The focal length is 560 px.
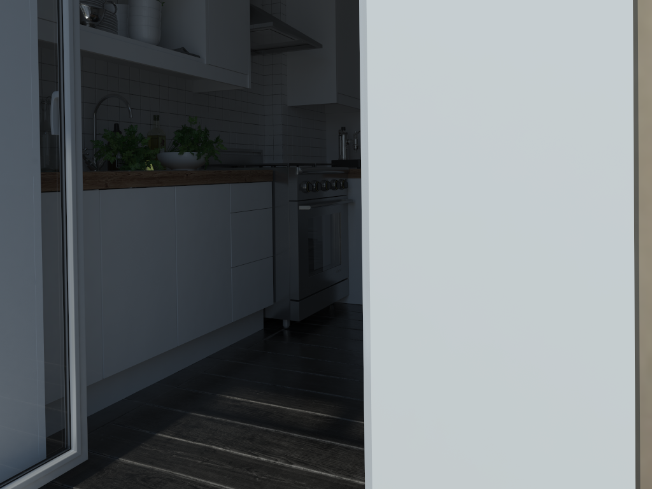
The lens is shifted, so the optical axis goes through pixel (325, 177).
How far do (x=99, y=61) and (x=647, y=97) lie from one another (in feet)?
8.82

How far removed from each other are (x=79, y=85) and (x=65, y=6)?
0.22m

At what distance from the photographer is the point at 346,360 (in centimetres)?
257

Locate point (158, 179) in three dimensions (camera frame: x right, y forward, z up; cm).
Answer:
(-67, 224, -1)

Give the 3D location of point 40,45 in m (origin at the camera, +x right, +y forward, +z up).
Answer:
(-5.30, 10.40, 2.45)

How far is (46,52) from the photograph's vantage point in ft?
33.9

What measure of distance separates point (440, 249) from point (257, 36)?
3.15m

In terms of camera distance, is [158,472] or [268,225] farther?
[268,225]

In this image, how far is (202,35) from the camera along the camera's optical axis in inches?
108

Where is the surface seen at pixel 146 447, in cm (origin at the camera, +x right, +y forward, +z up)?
(-57, 178, -86)

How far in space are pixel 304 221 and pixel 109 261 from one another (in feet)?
4.13

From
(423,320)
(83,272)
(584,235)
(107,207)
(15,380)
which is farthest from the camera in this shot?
(15,380)

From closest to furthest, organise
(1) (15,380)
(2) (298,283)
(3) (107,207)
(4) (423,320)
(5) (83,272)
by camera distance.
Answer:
(4) (423,320)
(5) (83,272)
(3) (107,207)
(2) (298,283)
(1) (15,380)

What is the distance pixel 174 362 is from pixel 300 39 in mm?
1947

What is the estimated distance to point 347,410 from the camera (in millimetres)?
2035

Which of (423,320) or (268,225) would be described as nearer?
(423,320)

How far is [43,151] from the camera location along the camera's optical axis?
10.2m

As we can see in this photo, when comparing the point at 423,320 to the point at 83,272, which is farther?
the point at 83,272

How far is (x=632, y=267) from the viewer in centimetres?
37

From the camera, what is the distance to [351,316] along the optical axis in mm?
3347

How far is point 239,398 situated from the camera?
2.16m

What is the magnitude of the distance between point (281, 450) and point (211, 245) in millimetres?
1051

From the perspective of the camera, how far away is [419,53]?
0.43 m
